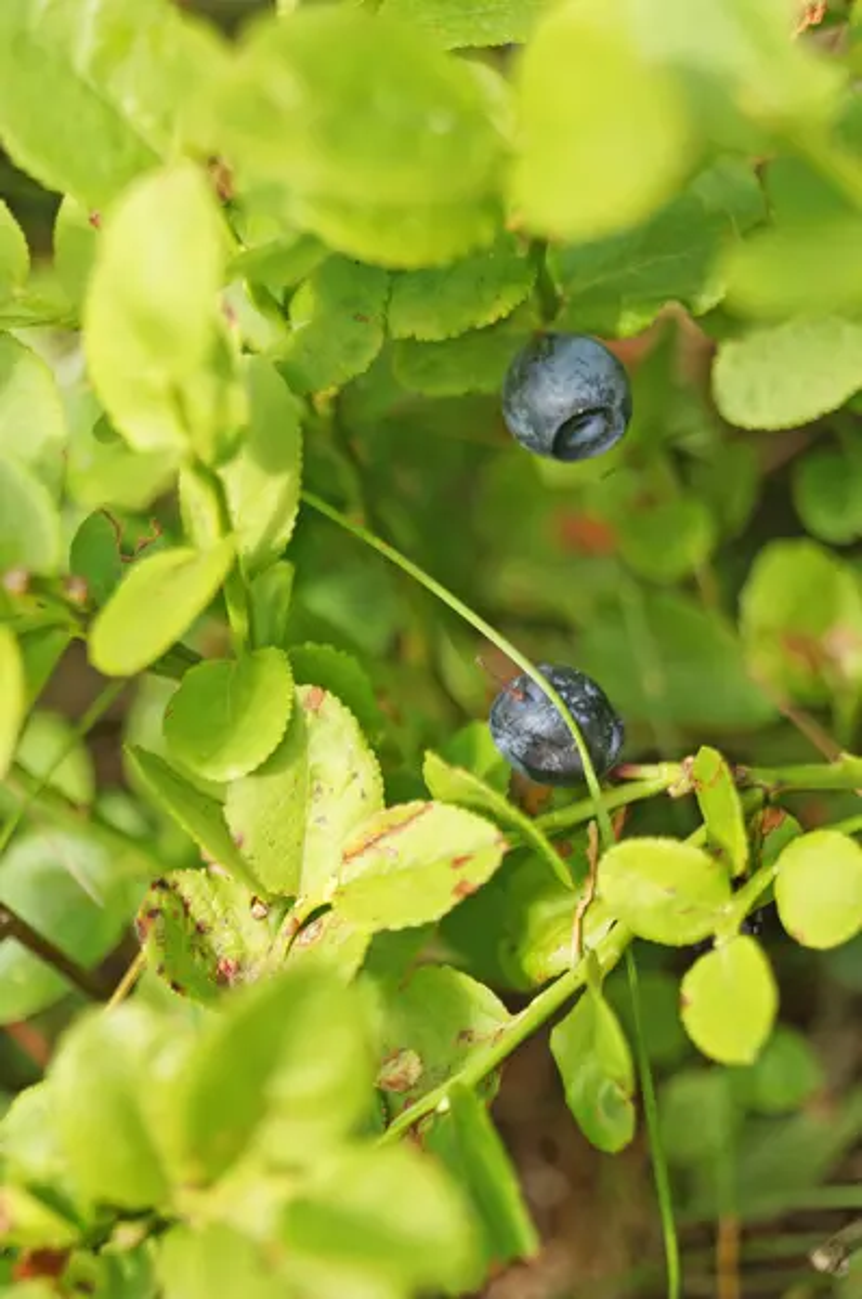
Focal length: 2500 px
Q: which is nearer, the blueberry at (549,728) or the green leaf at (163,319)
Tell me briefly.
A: The green leaf is closer.
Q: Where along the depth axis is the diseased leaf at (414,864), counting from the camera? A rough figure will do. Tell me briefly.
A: 139mm.
